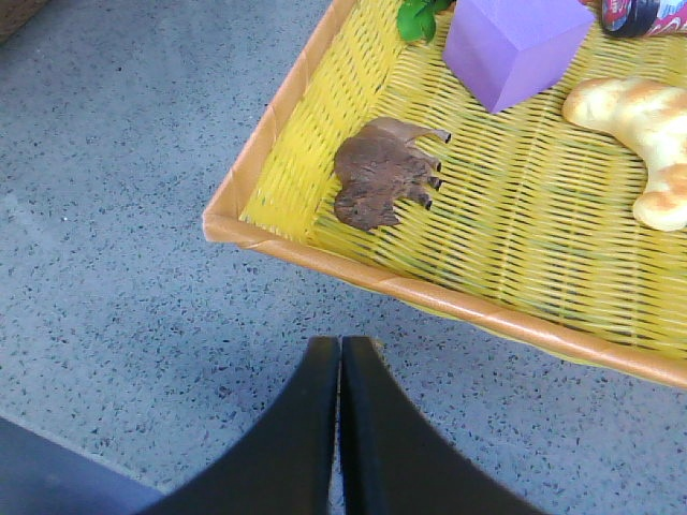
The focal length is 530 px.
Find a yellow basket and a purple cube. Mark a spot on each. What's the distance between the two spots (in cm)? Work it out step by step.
Yellow basket: at (530, 249), depth ≈ 30.1 cm
Purple cube: at (509, 48), depth ≈ 31.6 cm
Offset across the image ≈ 11.9 cm
Depth offset = 31.6 - 30.1 = 1.5 cm
Total distance = √(offset across the image² + depth offset²) = √(11.9² + 1.5²) = 12.0 cm
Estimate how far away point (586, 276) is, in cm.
29.3
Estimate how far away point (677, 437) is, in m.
0.266
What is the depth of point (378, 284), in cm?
22.1
